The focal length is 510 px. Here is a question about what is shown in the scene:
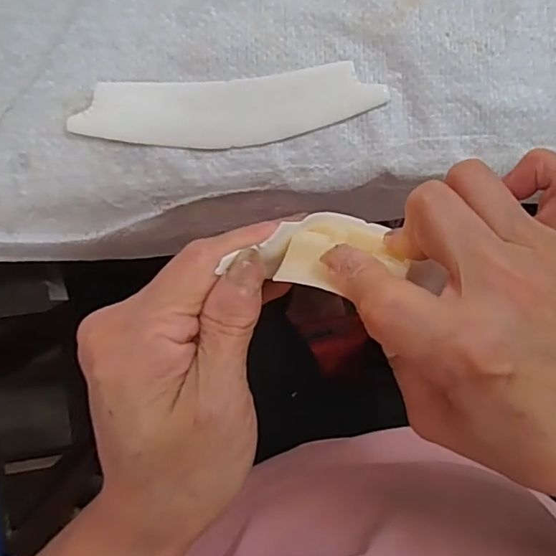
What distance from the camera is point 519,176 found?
18.0 cm

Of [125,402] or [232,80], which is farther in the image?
[232,80]

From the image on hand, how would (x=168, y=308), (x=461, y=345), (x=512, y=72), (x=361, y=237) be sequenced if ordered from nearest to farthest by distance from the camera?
(x=461, y=345) → (x=168, y=308) → (x=361, y=237) → (x=512, y=72)

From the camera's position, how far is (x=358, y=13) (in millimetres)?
252

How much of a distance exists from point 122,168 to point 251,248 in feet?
0.376

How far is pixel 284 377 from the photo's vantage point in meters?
0.380

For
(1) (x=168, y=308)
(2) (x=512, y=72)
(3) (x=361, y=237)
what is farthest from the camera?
(2) (x=512, y=72)

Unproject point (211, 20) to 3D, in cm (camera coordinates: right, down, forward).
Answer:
(-3.4, -13.4, 25.9)

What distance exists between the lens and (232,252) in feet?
0.598

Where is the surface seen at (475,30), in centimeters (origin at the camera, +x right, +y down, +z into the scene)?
(10.4, -13.1, 24.9)

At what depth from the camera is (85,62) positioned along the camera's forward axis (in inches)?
10.41

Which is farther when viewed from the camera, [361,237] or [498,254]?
[361,237]

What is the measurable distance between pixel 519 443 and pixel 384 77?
0.604ft

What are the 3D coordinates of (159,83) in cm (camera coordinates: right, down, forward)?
(-5.9, -9.9, 25.9)

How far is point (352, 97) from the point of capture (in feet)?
0.839

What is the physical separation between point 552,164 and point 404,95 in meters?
0.105

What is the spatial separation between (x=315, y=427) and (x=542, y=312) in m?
0.251

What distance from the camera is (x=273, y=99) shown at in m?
0.257

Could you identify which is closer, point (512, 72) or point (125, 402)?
point (125, 402)

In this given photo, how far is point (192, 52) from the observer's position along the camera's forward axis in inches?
10.24

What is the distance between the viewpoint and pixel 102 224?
280 millimetres

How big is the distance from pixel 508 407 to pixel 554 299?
38mm

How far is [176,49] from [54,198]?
3.82 inches
